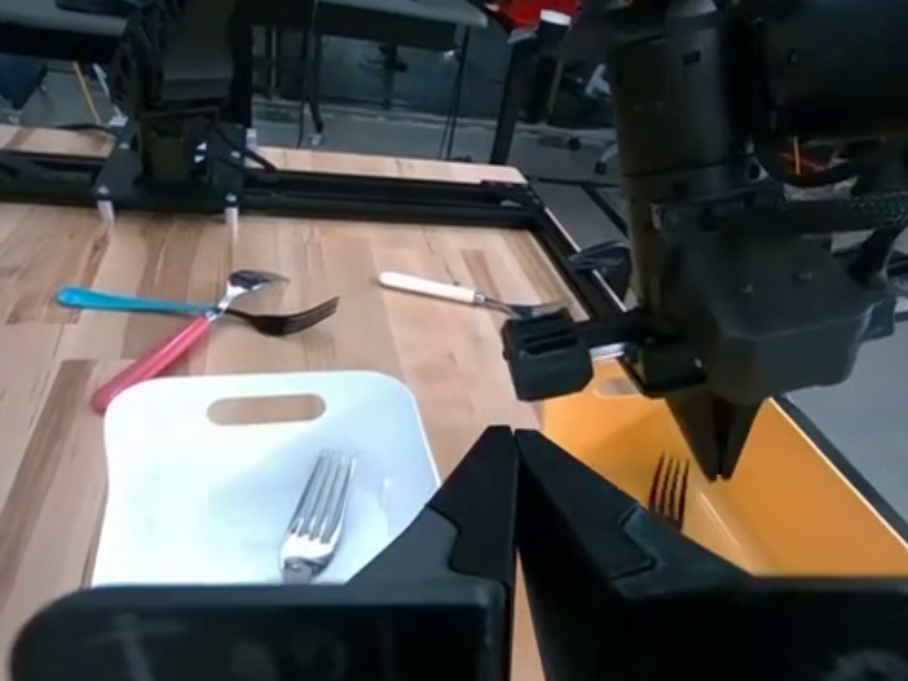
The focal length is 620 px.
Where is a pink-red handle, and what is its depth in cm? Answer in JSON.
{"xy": [163, 356], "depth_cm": 41.1}
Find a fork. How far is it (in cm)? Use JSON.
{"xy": [316, 528], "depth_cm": 31.0}
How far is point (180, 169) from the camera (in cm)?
56.6
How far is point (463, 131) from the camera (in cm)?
352.4
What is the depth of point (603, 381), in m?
0.379
